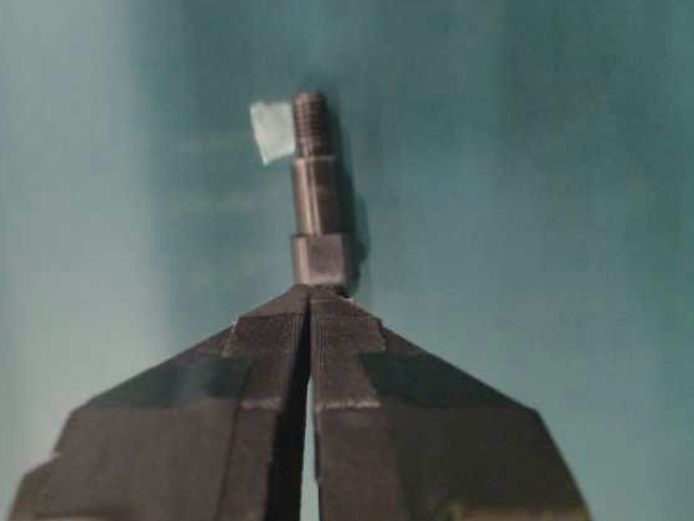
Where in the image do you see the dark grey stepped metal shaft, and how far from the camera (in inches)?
319,201, 8.6 in
